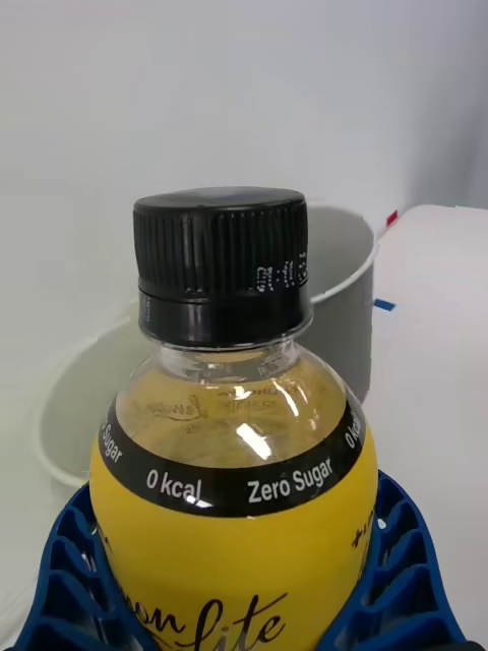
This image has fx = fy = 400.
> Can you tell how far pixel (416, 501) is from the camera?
434 millimeters
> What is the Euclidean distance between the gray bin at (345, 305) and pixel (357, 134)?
383 millimeters
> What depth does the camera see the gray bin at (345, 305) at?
402 millimeters
